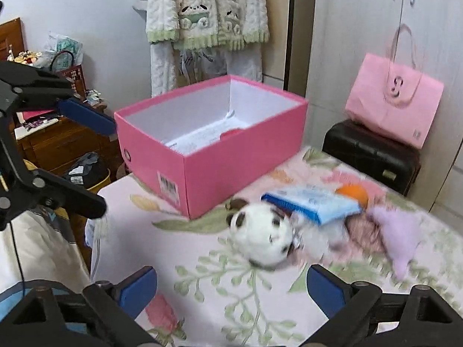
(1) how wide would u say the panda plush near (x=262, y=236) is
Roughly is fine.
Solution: 8 cm.
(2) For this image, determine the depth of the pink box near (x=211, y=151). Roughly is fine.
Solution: 35 cm.
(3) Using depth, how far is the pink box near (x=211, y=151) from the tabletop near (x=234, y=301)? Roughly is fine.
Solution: 18 cm.
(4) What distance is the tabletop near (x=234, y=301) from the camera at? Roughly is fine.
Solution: 31 cm.
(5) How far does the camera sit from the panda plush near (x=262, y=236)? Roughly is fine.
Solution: 30 cm.
